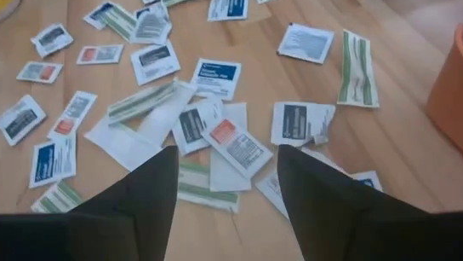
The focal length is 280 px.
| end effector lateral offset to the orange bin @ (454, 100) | Right 16.5 centimetres |
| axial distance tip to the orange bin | 8.6 centimetres |
